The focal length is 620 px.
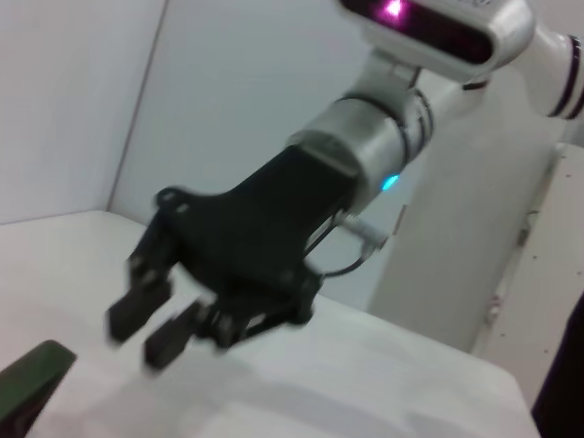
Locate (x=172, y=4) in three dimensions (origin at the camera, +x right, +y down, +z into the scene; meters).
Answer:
(-0.158, -0.284, 0.828)

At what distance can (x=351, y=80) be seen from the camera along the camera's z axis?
2.619 feet

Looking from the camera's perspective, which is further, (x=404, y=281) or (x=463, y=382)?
(x=404, y=281)

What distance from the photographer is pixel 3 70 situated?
56.4 centimetres

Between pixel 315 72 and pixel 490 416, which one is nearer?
pixel 490 416

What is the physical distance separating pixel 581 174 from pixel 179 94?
1.358 metres

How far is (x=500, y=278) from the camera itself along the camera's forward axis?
1.919m

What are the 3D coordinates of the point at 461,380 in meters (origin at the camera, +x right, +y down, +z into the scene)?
(0.183, 0.176, 0.689)

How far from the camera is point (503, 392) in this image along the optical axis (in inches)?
27.60

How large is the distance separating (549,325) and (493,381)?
122.6 centimetres

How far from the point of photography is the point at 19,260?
0.586 m

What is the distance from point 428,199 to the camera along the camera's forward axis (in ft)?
5.651

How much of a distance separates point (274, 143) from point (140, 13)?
0.229 meters

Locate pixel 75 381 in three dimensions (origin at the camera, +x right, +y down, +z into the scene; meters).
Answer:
(-0.145, 0.109, 0.420)

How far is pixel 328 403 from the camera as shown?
51.9 cm

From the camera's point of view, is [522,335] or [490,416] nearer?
[490,416]

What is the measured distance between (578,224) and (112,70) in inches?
58.13

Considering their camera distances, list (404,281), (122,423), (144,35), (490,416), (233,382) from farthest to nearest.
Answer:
1. (404,281)
2. (144,35)
3. (490,416)
4. (233,382)
5. (122,423)

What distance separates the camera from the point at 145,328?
540 mm

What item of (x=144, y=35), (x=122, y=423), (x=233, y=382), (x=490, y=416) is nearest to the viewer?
(x=122, y=423)

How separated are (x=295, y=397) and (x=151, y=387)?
0.124m

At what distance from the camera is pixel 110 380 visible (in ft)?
1.432

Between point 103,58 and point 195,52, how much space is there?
0.146 metres
